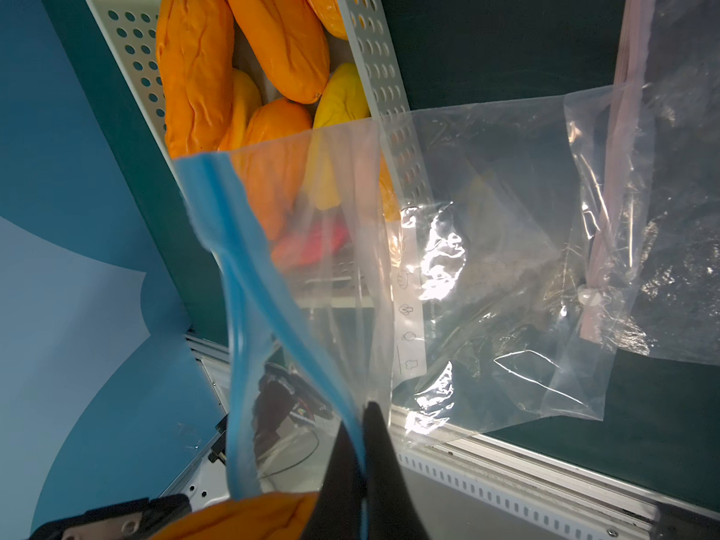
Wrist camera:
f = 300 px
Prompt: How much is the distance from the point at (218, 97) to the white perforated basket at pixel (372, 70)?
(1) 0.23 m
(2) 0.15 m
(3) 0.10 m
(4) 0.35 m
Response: 2

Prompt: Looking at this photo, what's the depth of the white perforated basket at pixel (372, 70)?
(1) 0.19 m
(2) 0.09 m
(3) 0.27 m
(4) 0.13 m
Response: 1

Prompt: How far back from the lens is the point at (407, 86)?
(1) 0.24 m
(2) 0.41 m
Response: 1

